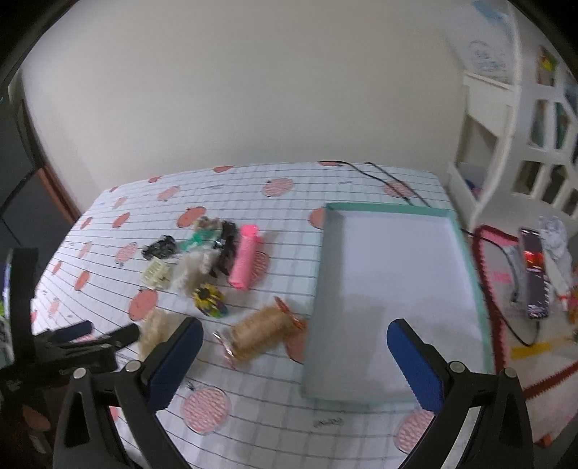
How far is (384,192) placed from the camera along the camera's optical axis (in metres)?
0.419

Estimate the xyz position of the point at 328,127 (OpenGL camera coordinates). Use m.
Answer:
(0.093, 0.333, -0.510)

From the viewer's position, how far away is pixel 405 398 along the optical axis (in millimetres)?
191

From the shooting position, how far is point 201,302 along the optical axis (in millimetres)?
264

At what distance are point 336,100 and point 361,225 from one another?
34.4 centimetres

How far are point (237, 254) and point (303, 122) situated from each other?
16.03 inches

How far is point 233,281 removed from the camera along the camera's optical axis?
0.302m

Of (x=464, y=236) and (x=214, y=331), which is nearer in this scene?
(x=214, y=331)

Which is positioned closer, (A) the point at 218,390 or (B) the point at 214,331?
(A) the point at 218,390

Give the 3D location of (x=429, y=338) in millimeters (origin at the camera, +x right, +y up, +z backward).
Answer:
(172, -106, -227)

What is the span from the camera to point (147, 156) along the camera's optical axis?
654 millimetres

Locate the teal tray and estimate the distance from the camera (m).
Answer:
(469, 264), 0.255 m

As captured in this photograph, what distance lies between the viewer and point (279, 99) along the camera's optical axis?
470 mm

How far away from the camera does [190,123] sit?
0.546 metres

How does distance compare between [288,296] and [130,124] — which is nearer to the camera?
[288,296]

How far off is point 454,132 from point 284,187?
1.606 feet

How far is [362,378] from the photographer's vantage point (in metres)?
0.216

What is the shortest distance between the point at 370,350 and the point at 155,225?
1.660ft
